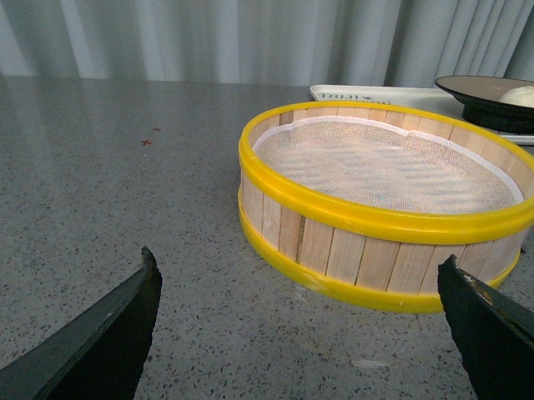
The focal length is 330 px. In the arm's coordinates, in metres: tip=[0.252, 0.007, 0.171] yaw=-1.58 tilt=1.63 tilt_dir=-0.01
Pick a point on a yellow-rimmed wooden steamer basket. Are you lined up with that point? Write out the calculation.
Yellow-rimmed wooden steamer basket: at (371, 256)
Spot straight below the gripper: below the picture
Offset right in the picture ~ 0.049 m
Offset up in the picture ~ 0.068 m
Picture right, in the arm's axes = (cos(yaw), sin(yaw)) = (cos(-1.58), sin(-1.58)) = (-0.009, -1.000)
Picture up, in the arm's axes = (-sin(yaw), cos(yaw)) = (1.000, -0.009)
Move = offset right * picture right + offset up * picture up = 0.049 * (-0.009, -1.000) + 0.068 * (1.000, -0.009) = (0.068, -0.050) m
New position = tip + move = (0.252, 0.007) + (0.068, -0.050) = (0.320, -0.043) m
Distance to move = sqrt(0.068**2 + (-0.050)**2) = 0.084 m
Lined up (within 0.02 m)? 0.084 >= 0.02, so no
